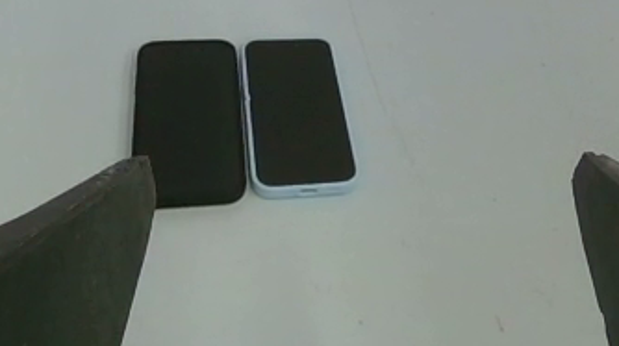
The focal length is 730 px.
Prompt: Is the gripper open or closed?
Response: The gripper is open.

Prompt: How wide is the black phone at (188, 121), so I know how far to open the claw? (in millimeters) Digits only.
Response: 75

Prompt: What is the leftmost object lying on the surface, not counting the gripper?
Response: A black phone

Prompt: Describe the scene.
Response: Two phones with dark screens lie side by side on a pale surface. The left one is black, and the right one has a light-blue edge. Dark gripper fingers show at the left and right edges of the picture.

